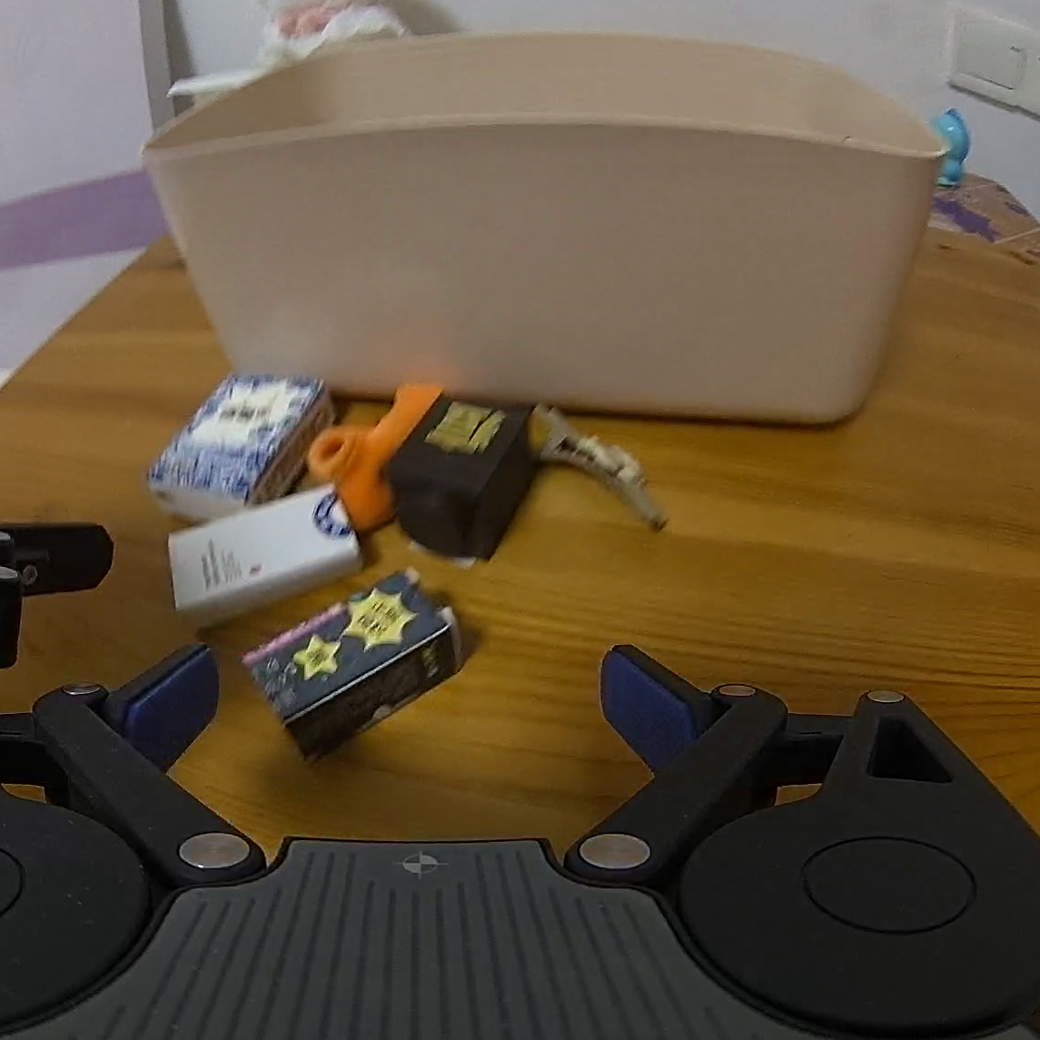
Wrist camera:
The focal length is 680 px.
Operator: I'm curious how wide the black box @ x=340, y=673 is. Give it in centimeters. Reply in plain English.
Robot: In reality, the black box @ x=340, y=673 is 3.3 cm wide.
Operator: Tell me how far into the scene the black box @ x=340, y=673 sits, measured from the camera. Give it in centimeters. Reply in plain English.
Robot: In camera coordinates, the black box @ x=340, y=673 has a depth of 16.6 cm.
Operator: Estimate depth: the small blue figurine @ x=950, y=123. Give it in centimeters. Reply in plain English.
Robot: The camera sees the small blue figurine @ x=950, y=123 at a depth of 38.3 cm.
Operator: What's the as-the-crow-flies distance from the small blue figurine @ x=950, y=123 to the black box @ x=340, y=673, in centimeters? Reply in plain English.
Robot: The estimated distance from the black box @ x=340, y=673 to the small blue figurine @ x=950, y=123 is 63.7 cm.
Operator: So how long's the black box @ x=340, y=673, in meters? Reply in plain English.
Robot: The longest side of the black box @ x=340, y=673 is approximately 0.051 m.
